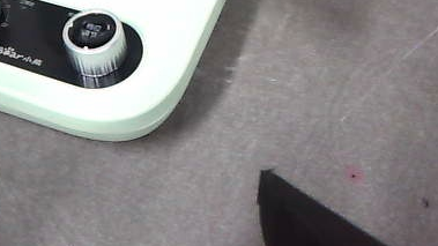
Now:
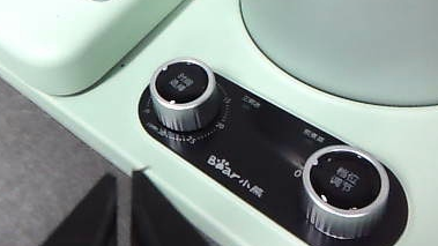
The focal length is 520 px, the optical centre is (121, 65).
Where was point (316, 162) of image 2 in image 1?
[71, 24]
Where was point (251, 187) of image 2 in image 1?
[32, 61]
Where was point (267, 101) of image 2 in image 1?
[39, 0]
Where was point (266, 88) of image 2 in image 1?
out of view
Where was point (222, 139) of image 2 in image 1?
[6, 32]
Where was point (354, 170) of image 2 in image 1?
[97, 22]
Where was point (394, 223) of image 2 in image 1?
[133, 56]
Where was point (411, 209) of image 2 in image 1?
[145, 46]
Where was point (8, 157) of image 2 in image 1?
out of view
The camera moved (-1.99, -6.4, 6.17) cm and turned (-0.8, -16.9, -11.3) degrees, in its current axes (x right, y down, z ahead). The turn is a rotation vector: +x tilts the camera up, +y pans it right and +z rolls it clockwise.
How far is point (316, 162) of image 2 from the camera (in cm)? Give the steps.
Match in image 1: (71, 24)
Lens distortion: small
Corrected for the turn = (71, 24) rotated by (0.8, 16.9, 11.3) degrees = (235, 22)
Parallax in y = 22 - 162 = -140 px
Pixels from centre = 22 - 65 = -43 px
Depth = (focal length × move down - pixels from centre × move ahead) / parallax = (520 × (-6.4) - (-43) × 6.17) / (-140) = (-3328 - (-265.31)) / (-140) = -3062.69 / (-140) = 21.9 cm
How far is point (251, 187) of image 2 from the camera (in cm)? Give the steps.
Match in image 1: (32, 61)
Lens distortion: small
Corrected for the turn = (32, 61) rotated by (0.8, 16.9, 11.3) degrees = (189, 52)
Parallax in y = 52 - 187 = -135 px
Pixels from centre = 52 - 65 = -13 px
Depth = (focal length × move down - pixels from centre × move ahead) / parallax = (520 × (-6.4) - (-13) × 6.17) / (-135) = (-3328 - (-80.21)) / (-135) = -3247.79 / (-135) = 24.1 cm
